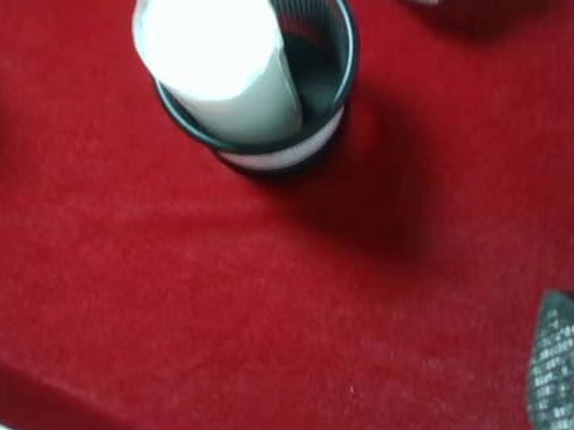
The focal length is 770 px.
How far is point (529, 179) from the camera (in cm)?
38.9
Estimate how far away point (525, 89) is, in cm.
39.6
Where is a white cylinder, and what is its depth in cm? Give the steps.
Location: (206, 26)
Endpoints: (152, 74), (280, 31)
Size in pixels = √((280 - 152)² + (74 - 31)²) = 135 px
Physical size ≈ 4.6 cm
Depth = focal length × physical size / size in pixels = 770 × 4.6 / 135 = 26.2 cm
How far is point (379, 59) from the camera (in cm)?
41.1
